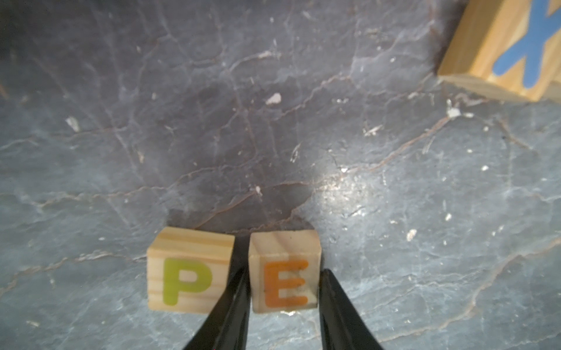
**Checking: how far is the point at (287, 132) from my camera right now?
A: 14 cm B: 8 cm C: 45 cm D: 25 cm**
B

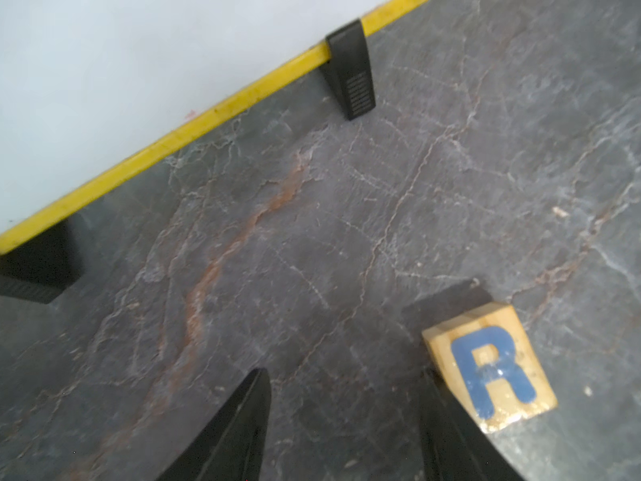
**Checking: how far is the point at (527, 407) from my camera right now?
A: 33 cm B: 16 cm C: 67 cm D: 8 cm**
D

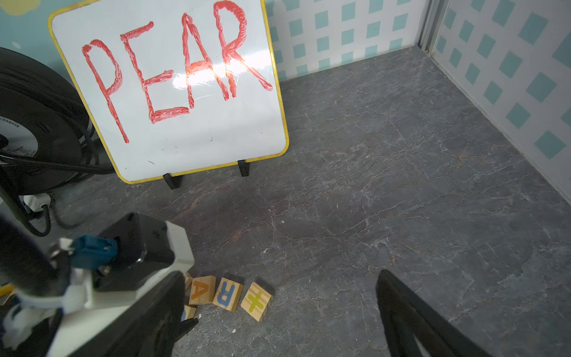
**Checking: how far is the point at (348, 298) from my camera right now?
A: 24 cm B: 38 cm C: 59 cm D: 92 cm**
A

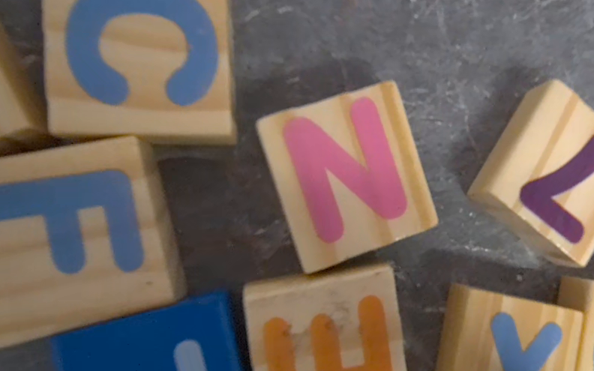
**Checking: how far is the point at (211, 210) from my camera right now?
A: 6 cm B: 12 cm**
B

